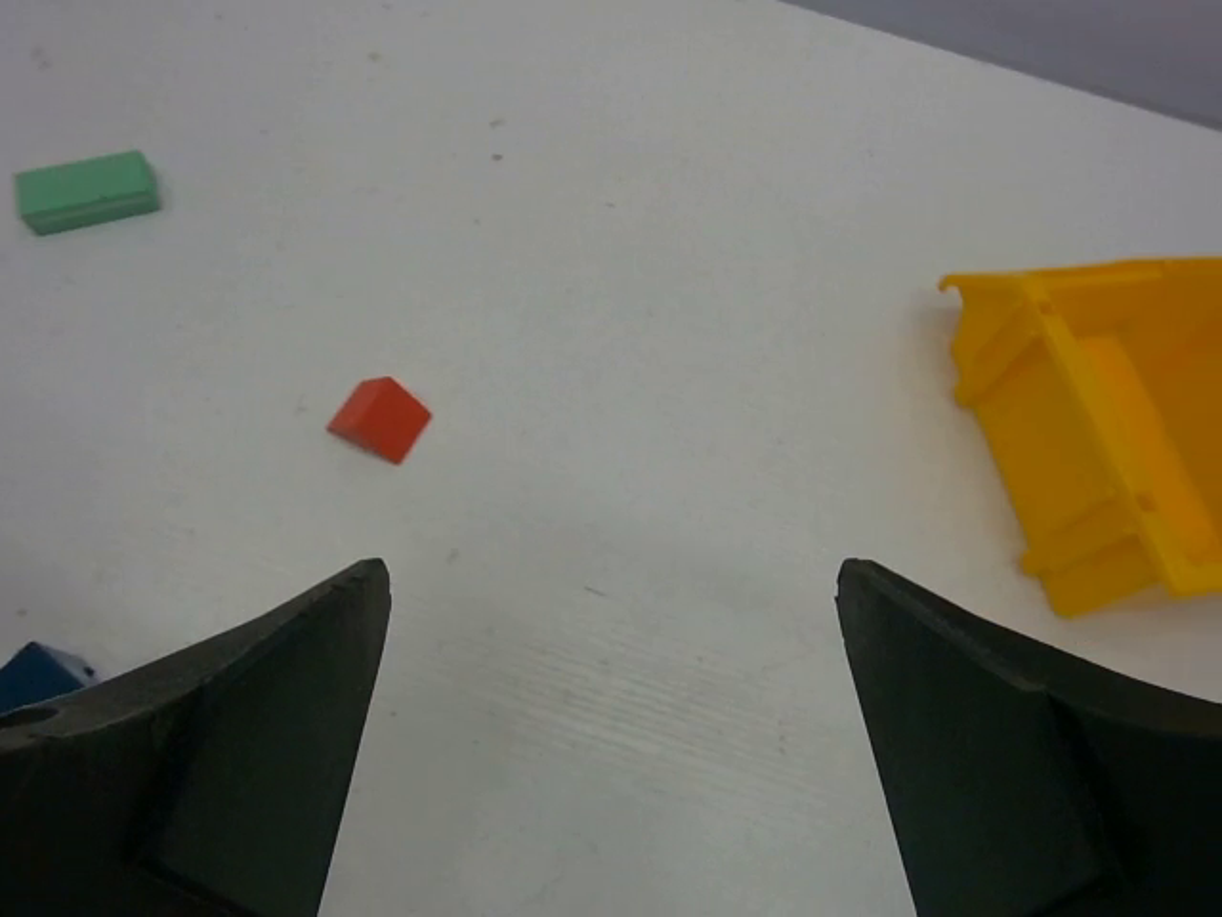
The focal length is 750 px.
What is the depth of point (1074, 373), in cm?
28.6
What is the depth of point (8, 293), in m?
0.326
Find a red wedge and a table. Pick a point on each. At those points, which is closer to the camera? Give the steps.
Red wedge: pixel (377, 419), depth ≈ 31.8 cm
Table: pixel (631, 287), depth ≈ 37.7 cm
Depths: 31.8 < 37.7
Answer: red wedge
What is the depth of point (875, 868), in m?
0.277
